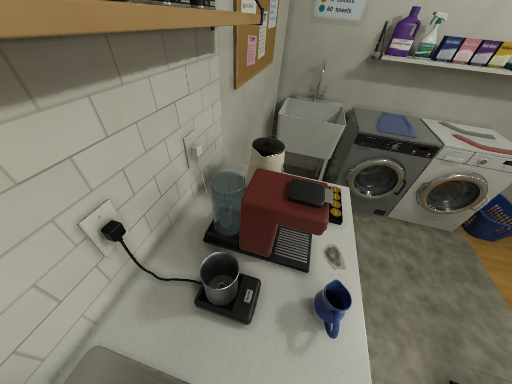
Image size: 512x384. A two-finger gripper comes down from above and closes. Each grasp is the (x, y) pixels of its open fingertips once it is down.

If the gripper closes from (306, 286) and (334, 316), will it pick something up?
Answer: No

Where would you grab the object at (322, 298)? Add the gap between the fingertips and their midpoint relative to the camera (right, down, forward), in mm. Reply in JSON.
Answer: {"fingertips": [[318, 286], [346, 320]], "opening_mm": 85, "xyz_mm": [179, 260, 465]}

